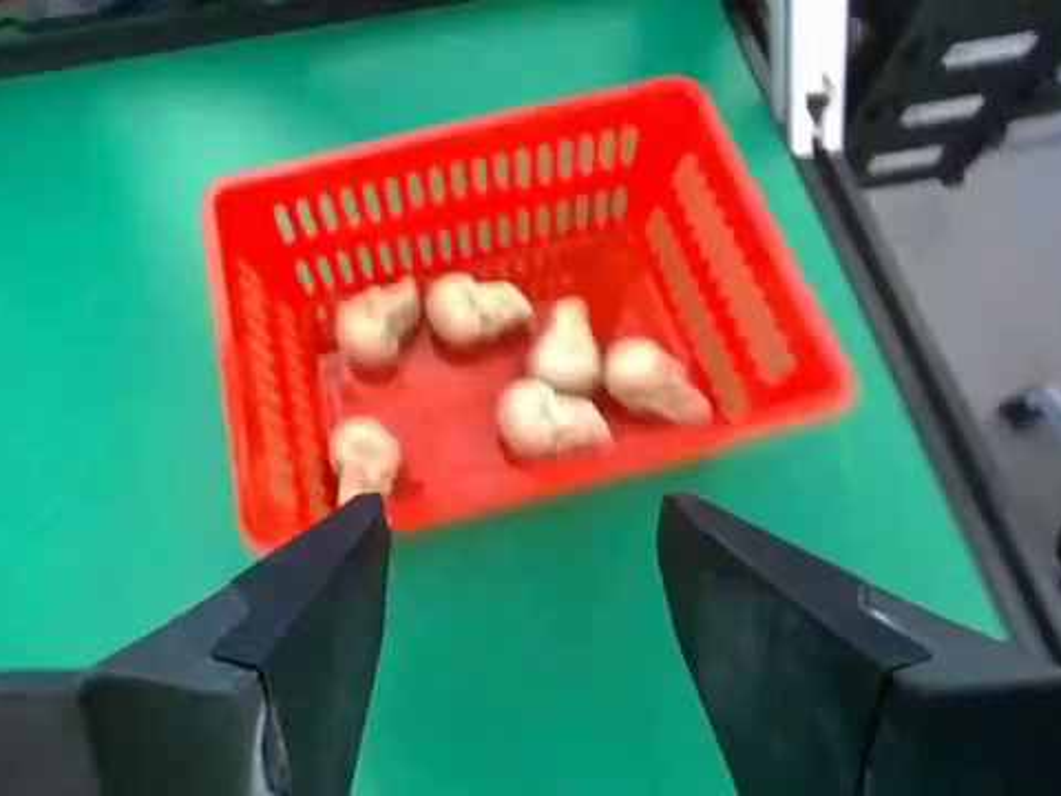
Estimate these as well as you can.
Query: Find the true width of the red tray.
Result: about 0.151 m
